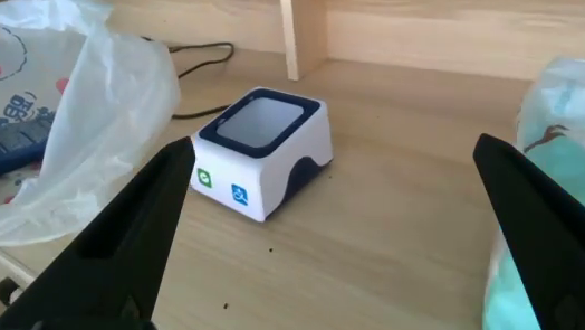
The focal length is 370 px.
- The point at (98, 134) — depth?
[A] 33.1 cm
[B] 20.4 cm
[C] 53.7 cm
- [A] 33.1 cm
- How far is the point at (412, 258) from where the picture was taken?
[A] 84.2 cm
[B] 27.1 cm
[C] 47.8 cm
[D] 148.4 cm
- [B] 27.1 cm
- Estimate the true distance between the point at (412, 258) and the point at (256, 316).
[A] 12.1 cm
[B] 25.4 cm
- [A] 12.1 cm
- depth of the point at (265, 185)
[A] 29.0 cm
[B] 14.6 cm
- [A] 29.0 cm
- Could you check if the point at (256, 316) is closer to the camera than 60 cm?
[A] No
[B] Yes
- [B] Yes
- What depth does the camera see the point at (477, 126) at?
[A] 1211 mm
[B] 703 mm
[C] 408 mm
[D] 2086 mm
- [C] 408 mm
